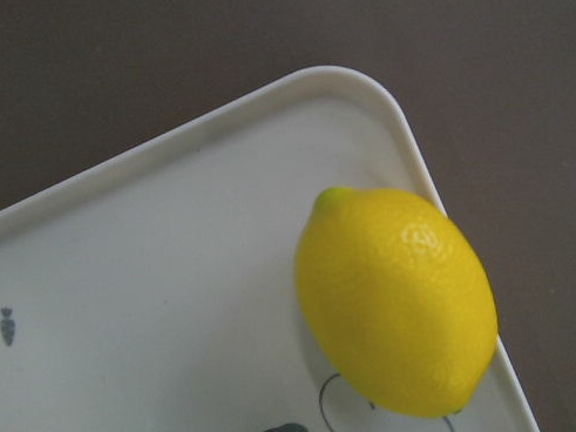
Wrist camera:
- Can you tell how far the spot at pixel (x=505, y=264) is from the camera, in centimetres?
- Approx. 22.7 centimetres
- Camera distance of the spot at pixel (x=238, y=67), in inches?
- Approx. 9.1 inches
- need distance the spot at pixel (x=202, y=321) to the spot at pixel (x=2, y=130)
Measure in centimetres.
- Approx. 12.1 centimetres
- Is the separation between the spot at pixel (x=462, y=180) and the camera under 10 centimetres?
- No
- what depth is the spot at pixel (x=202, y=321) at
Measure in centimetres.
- Approx. 23.8 centimetres
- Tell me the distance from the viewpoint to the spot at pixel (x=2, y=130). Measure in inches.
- Approx. 9.5 inches
